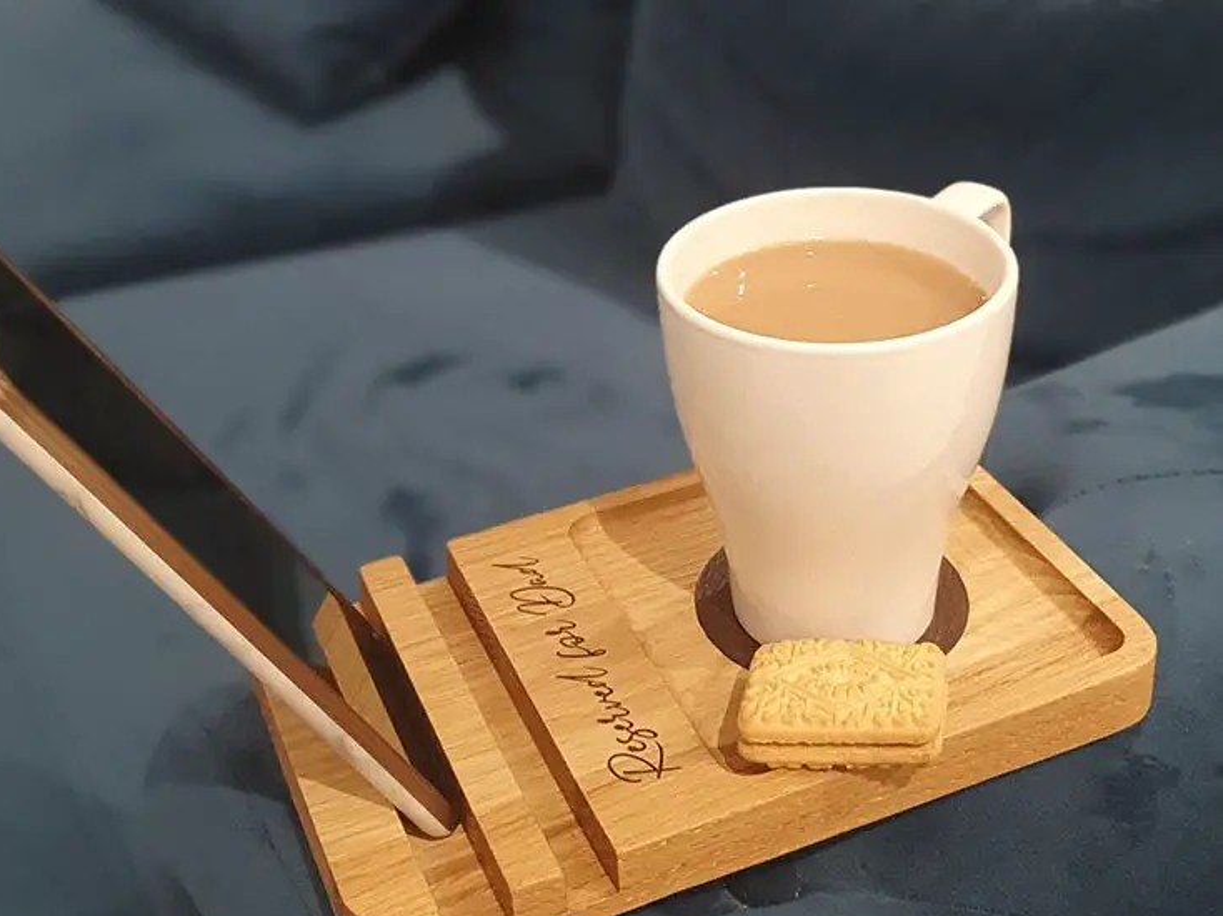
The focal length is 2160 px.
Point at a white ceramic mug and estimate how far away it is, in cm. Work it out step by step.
Position in the image: (840, 415)
Opposite edges: (813, 635), (867, 189)
Size in pixels = √((867 − 813)² + (635 − 189)²) = 449 px
Real size ≈ 12.0 cm
Depth = focal length × real size / size in pixels = 2160 × 12.0 / 449 = 57.7 cm
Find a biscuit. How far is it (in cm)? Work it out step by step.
Position in the image: (845, 696)
Opposite edges: (743, 696), (947, 696)
Size in pixels = 947 − 743 = 204 px
Real size ≈ 5.4 cm
Depth = focal length × real size / size in pixels = 2160 × 5.4 / 204 = 57.2 cm
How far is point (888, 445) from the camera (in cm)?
55.8
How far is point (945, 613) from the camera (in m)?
0.625
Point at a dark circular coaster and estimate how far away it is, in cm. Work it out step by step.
Position in the image: (747, 647)
Opposite edges: (697, 613), (970, 607)
Size in pixels = √((970 − 697)² + (613 − 607)²) = 273 px
Real size ≈ 8.0 cm
Depth = focal length × real size / size in pixels = 2160 × 8.0 / 273 = 63.3 cm
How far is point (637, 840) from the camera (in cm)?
56.5
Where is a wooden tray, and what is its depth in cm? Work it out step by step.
Position in the image: (653, 725)
Opposite edges: (300, 805), (1140, 618)
Size in pixels = √((1140 − 300)² + (805 − 618)²) = 861 px
Real size ≈ 23.8 cm
Depth = focal length × real size / size in pixels = 2160 × 23.8 / 861 = 59.7 cm
